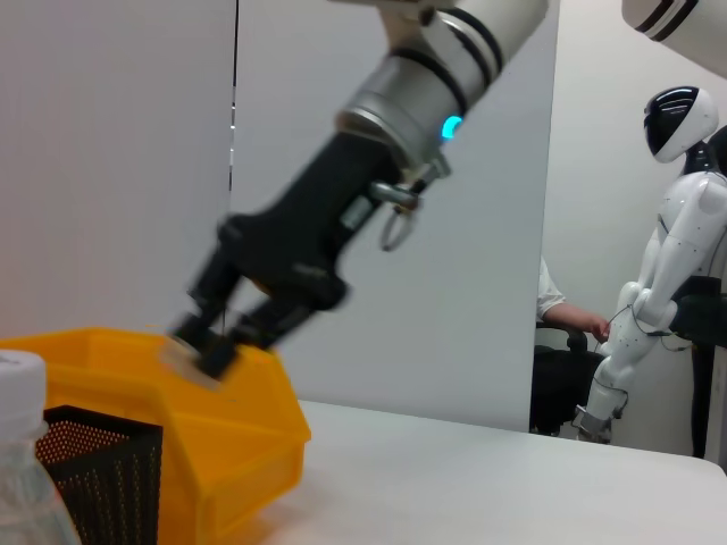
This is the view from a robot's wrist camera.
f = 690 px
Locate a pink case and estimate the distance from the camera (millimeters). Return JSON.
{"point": null, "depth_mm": null}

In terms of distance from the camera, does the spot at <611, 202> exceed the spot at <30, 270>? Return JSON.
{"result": true}

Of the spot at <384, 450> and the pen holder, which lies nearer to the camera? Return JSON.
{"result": "pen holder"}

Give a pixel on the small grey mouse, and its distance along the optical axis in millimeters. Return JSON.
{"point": null, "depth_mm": null}

